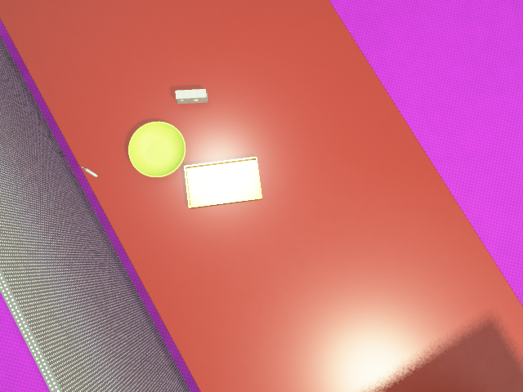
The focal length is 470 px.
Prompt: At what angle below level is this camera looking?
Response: 82°

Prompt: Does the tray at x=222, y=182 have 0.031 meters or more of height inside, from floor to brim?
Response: nope

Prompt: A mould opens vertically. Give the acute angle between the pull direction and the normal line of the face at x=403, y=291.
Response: 0°

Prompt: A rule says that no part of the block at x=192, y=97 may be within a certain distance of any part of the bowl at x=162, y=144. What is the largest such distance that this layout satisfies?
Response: 0.062 meters

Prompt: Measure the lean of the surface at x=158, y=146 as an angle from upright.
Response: 90°

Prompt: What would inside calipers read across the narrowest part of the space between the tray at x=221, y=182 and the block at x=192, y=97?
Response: 0.161 meters

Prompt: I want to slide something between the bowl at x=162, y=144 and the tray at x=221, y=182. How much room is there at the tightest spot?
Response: 0.009 meters

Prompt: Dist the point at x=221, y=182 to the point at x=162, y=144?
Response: 0.178 meters

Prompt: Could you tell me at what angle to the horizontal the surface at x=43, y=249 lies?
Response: 90°

